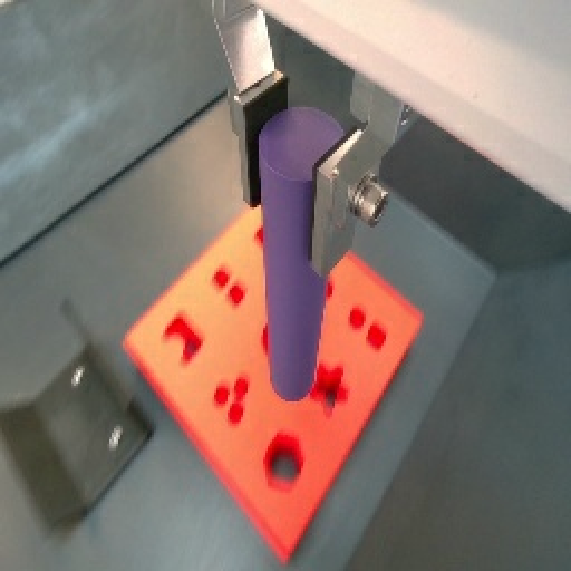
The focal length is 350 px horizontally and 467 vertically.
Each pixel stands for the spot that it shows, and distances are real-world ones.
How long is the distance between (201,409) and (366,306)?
193 mm

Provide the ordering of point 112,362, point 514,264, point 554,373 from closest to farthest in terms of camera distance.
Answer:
1. point 554,373
2. point 112,362
3. point 514,264

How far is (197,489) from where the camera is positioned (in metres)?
0.351

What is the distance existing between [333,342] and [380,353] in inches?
1.94

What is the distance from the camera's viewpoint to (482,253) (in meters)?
0.469

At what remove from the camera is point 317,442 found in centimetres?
32.4

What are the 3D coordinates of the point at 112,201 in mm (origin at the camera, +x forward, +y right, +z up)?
(516, -248, 94)

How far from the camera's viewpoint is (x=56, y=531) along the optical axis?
1.094ft

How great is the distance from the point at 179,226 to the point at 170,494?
26.9 centimetres

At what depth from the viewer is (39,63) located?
1.577ft

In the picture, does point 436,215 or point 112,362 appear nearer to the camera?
point 112,362

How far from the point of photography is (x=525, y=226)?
1.365ft

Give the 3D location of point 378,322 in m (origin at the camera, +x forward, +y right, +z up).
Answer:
(0.379, 0.108, -0.030)

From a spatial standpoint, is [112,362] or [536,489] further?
[112,362]

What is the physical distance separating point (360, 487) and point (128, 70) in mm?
548

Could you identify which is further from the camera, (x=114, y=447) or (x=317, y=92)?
(x=317, y=92)

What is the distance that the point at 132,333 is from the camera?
36.9cm

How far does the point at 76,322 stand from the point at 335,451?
28.0cm

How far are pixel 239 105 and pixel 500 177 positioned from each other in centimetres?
39.7

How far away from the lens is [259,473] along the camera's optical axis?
312 mm

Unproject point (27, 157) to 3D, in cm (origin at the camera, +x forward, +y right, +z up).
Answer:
(47.4, -34.6, 13.2)

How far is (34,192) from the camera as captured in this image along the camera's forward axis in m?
0.479

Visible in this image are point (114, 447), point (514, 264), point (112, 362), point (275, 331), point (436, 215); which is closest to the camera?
point (275, 331)
